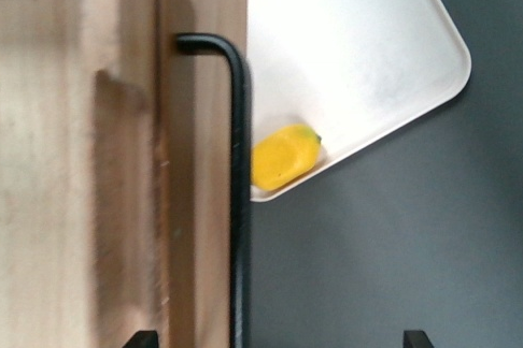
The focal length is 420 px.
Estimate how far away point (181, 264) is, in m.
0.19
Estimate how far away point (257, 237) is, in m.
0.46
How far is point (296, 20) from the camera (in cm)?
42.0
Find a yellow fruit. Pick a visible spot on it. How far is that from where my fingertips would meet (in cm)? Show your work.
Where the fingertips would meet: at (277, 338), depth ~ 15.5 cm
Yellow fruit: at (290, 151), depth ~ 39.3 cm
Forward = object depth - fingertip depth = 39.3 - 15.5 = 23.8 cm
Right of the fingertips ~ -0.3 cm
Down from the fingertips ~ -9.5 cm
Distance = sqrt(forward**2 + right**2 + down**2) = sqrt(23.8**2 + (-0.3)**2 + (-9.5)**2) = 25.6 cm
